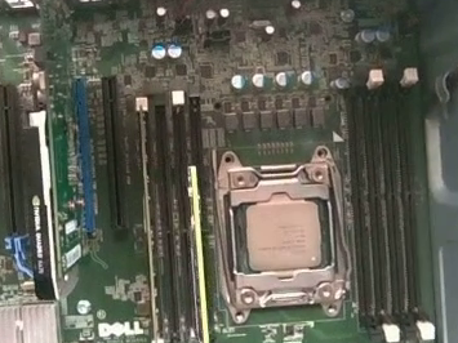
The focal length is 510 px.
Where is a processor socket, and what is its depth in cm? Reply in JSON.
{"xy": [279, 218], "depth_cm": 30.0}
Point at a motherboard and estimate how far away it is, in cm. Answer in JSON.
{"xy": [165, 192], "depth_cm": 30.3}
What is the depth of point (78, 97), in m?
0.296
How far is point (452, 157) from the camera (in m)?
0.288
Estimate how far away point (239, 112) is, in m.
0.305
